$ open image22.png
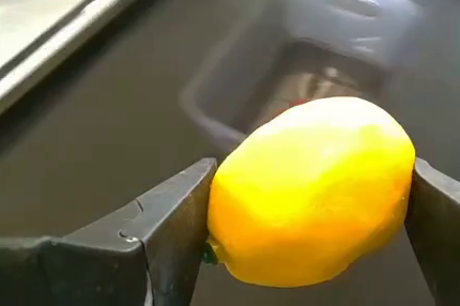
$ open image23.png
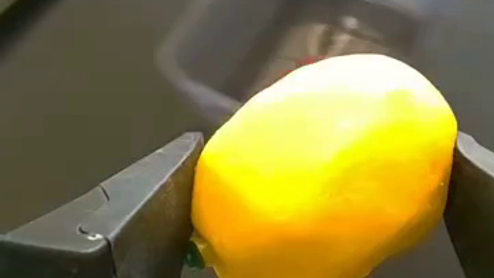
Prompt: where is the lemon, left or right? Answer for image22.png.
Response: right

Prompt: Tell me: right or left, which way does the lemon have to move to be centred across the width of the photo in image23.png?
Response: left

